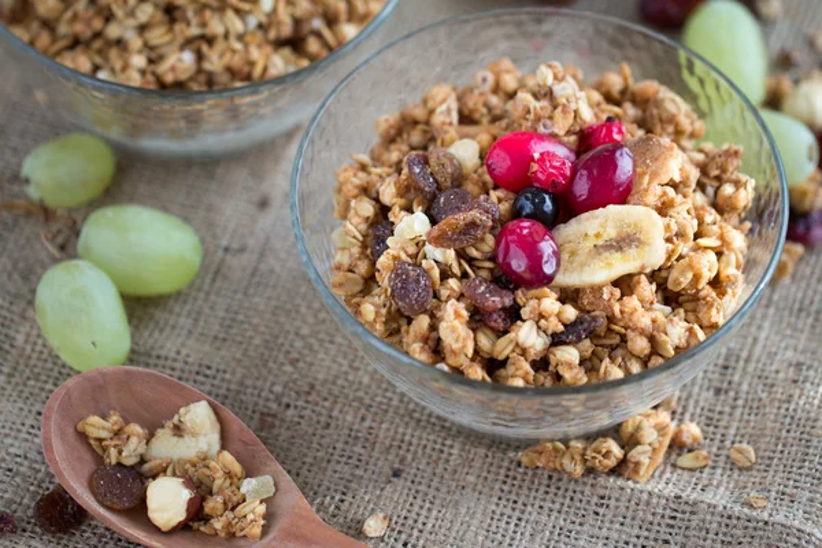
**Question:** Roughly how far is the banana slice near (x=608, y=245) from the red cranberry near (x=519, y=158) in the actual scene? Spell it out.
**Answer:** three centimetres

**Question:** How far does the red cranberry near (x=519, y=158) lie from the point of view of this shot? Spell it out.
**Answer:** thirty-eight centimetres

**Question:** The green grape near (x=141, y=250) or the banana slice near (x=608, y=245), farther from camera?
**Answer:** the green grape

**Question:** What's the as-the-crow-flies distance from the glass bowl of granola near (x=537, y=218) to the raisin near (x=461, y=229)? Spell it out.
**Answer:** two centimetres

**Question:** Of the spot at (x=211, y=40) and the raisin near (x=461, y=229), is the latter farther from the camera?
**Answer:** no

**Question:** Depth estimate for the glass bowl of granola near (x=537, y=218), please. Spell it out.
**Answer:** thirty-seven centimetres

